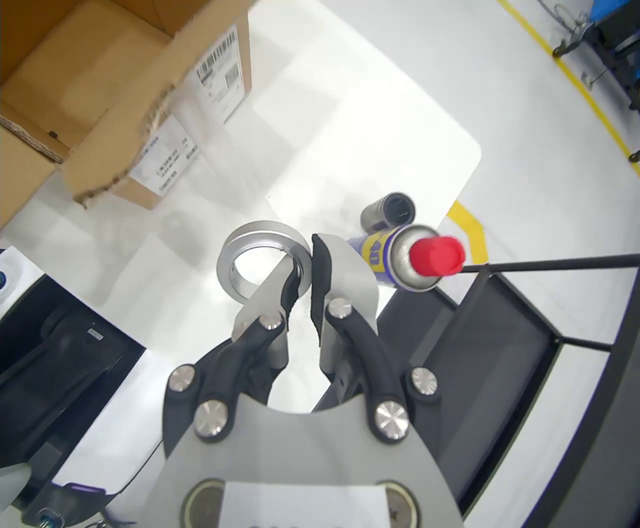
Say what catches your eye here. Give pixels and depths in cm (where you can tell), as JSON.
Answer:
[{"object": "metal ring", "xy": [260, 231]}, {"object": "small cylinder", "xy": [390, 209], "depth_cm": 30.6}, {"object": "spray can", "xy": [400, 254], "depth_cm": 20.6}]

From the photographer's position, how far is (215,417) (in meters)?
0.056

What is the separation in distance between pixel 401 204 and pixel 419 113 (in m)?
0.213

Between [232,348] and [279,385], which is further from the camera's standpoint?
[279,385]

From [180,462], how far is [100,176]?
0.712 feet

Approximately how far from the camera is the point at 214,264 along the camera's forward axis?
1.107ft

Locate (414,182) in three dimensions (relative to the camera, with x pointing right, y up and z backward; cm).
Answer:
(17.6, 12.3, -39.1)

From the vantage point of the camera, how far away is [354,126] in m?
0.378

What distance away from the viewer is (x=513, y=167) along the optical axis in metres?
1.231

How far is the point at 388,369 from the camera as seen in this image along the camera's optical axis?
0.225 feet

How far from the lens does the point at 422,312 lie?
1024mm

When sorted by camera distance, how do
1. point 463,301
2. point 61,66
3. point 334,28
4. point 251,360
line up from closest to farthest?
point 251,360
point 61,66
point 334,28
point 463,301

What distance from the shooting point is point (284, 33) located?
0.362 m

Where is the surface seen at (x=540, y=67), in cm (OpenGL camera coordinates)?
(150.7, 122.8, -133.3)

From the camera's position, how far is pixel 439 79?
1179mm

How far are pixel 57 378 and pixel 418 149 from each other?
923 millimetres

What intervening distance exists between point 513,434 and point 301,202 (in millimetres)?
876

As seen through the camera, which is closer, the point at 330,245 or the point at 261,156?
the point at 330,245
